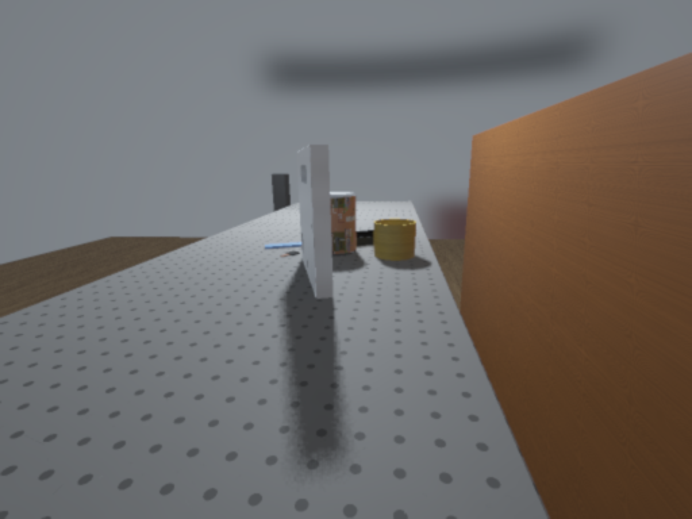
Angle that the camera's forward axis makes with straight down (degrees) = 75
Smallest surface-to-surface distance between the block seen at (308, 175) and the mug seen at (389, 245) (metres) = 0.11
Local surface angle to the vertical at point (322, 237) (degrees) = 0
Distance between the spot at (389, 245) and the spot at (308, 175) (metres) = 0.23
